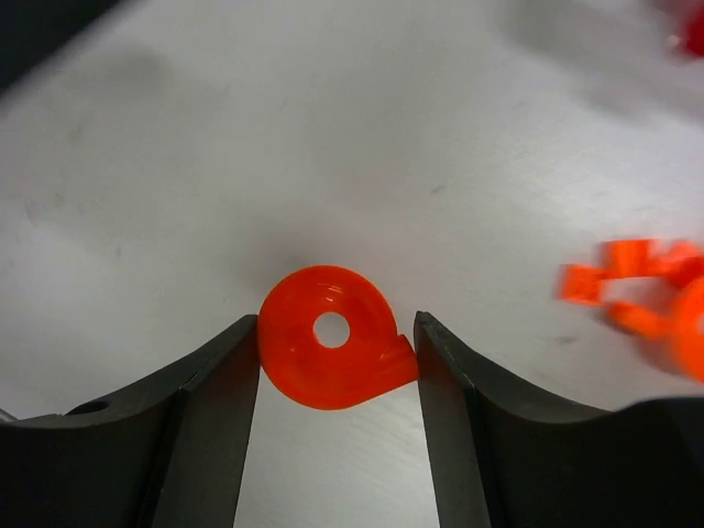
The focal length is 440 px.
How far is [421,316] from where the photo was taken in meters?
0.140

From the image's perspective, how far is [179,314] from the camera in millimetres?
219

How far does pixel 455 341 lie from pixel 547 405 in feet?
0.139

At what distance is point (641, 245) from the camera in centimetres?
17.8

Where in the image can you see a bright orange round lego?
[330, 380]

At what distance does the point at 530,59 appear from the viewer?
18.2cm

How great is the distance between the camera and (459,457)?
87 millimetres

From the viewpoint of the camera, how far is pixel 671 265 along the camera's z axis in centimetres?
17.8

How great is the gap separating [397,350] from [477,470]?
0.061m

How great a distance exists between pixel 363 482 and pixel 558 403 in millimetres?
164

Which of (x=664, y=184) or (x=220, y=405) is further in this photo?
(x=664, y=184)

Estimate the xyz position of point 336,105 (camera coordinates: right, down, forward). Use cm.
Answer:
(-0.8, -7.4, 19.7)

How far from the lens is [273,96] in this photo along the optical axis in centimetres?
20.1

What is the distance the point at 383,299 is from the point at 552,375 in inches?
4.20

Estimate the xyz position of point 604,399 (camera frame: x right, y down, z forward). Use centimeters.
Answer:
(11.1, 5.9, 19.1)

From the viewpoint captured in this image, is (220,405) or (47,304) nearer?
(220,405)

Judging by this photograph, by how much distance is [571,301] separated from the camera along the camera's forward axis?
18.8 cm

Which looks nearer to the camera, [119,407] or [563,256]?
[119,407]
